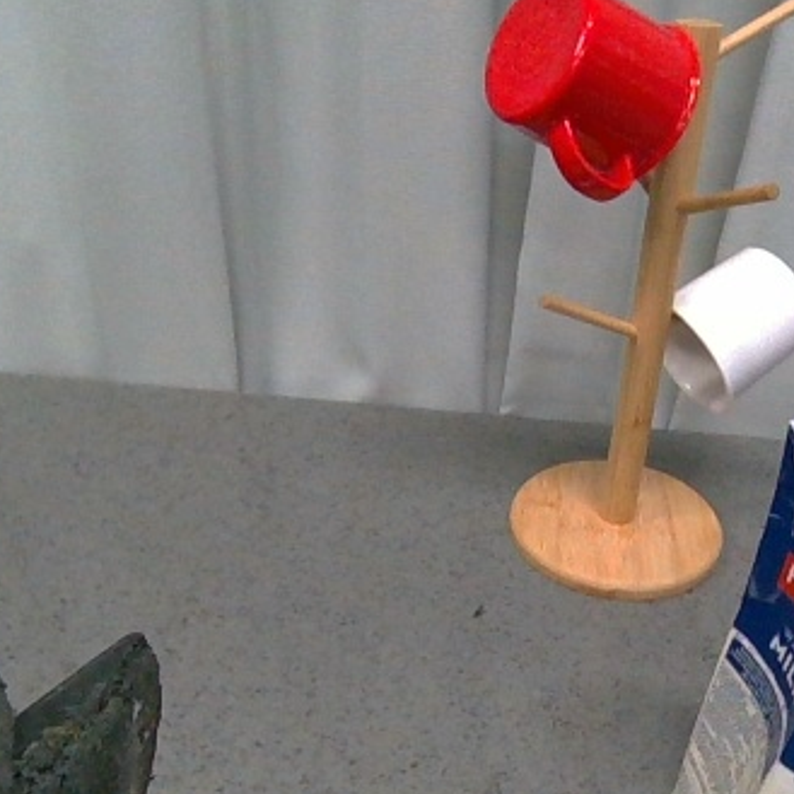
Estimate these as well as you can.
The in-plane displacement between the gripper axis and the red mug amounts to 1.8 inches right and 0.6 inches up.
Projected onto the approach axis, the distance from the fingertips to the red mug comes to 13.9 inches.
